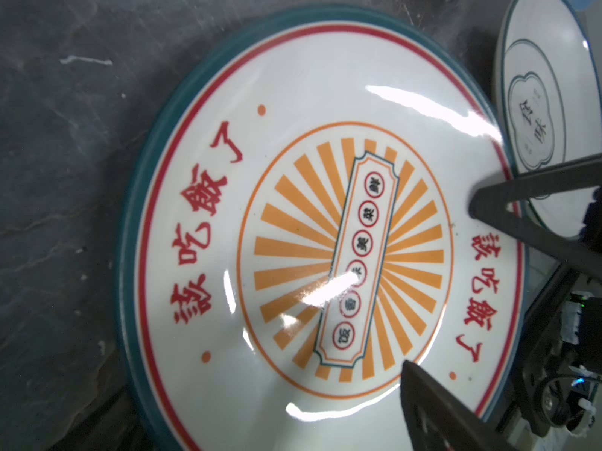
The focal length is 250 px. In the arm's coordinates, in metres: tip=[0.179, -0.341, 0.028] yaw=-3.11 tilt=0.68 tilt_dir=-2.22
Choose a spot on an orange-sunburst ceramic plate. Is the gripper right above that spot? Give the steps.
Orange-sunburst ceramic plate: pixel (310, 264)
Going straight down, the gripper lands at: (269, 362)
Offset right in the picture ≈ 0.019 m
Offset up in the picture ≈ 0.037 m
Picture right, in the arm's axes = (cos(yaw), sin(yaw)) = (cos(-3.11), sin(-3.11)) = (-1.000, -0.032)
Picture up, in the arm's axes = (-sin(yaw), cos(yaw)) = (0.032, -1.000)
Move = offset right × picture right + offset up × picture up = 0.019 × (-1.000, -0.032) + 0.037 × (0.032, -1.000) = (-0.018, -0.038) m
New position = tip + move = (0.179, -0.341) + (-0.018, -0.038) = (0.161, -0.379) m
Distance to move = √((-0.018)² + (-0.038)²) = 0.042 m
Lined up (within 0.02 m)? 0.042 ≥ 0.02, so no
